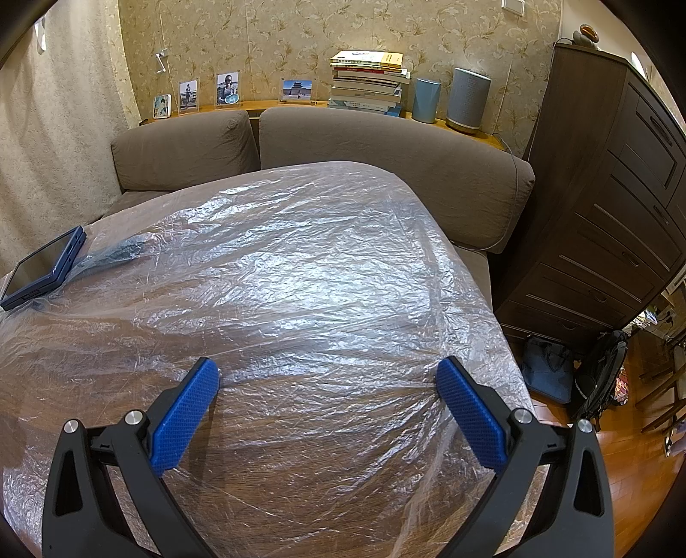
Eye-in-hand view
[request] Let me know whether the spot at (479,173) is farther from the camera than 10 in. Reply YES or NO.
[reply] YES.
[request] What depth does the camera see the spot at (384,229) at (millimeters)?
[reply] 155 mm.
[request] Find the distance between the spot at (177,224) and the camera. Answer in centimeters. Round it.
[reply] 16 cm.
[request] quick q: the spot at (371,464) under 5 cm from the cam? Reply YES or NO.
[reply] NO.
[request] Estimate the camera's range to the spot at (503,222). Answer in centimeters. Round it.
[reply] 71 cm.
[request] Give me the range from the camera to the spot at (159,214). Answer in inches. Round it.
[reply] 7 in.
